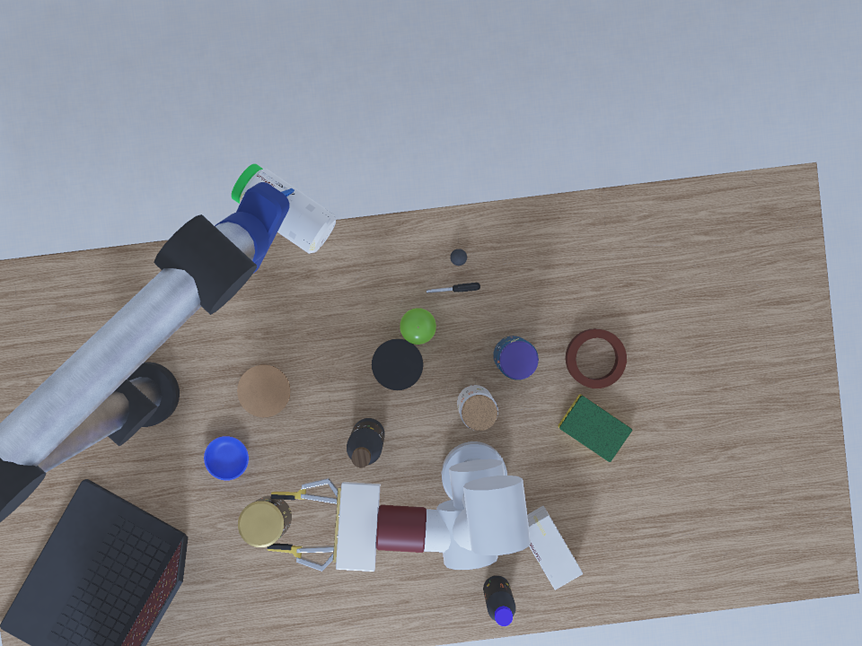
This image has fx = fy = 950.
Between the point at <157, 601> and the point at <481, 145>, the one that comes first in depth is the point at <157, 601>.
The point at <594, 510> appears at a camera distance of 1.7 m.
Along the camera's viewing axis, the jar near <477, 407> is 1.6 m out.
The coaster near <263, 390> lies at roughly 1.7 m from the camera.
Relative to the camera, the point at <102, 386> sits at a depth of 1.1 m.
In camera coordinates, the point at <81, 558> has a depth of 1.7 m.
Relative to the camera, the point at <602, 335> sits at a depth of 1.7 m.
